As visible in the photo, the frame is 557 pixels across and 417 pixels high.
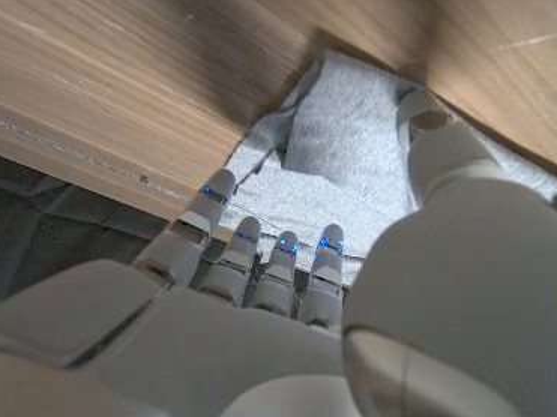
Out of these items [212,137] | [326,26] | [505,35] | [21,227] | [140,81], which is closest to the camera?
[505,35]

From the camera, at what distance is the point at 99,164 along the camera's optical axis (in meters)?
0.42

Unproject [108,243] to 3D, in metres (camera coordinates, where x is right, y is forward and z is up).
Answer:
(-0.317, 0.646, -0.063)

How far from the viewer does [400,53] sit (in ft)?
0.39

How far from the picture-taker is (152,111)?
23.3cm

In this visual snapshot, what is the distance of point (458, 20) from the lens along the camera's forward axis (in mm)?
100

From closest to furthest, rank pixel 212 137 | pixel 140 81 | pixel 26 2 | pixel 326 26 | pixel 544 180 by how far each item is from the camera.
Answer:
pixel 326 26 → pixel 544 180 → pixel 26 2 → pixel 140 81 → pixel 212 137

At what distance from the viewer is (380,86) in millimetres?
129

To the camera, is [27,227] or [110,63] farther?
[27,227]

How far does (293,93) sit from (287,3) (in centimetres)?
3.9

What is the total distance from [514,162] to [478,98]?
39 millimetres

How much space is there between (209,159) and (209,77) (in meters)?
0.11

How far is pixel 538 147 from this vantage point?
13.7 cm

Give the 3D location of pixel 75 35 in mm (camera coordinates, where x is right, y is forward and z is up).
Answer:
(-101, 180, 80)

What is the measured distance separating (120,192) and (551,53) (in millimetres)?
577

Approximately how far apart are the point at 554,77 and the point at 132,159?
0.35 metres

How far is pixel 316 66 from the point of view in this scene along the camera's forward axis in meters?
0.13

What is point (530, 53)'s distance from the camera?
0.10m

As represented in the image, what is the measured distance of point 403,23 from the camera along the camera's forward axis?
10.8 centimetres

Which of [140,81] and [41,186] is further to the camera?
[41,186]

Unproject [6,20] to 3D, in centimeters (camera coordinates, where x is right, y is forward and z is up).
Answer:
(-14.1, 18.9, 9.0)

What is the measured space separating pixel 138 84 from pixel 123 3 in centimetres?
6.3

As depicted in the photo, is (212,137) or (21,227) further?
(21,227)
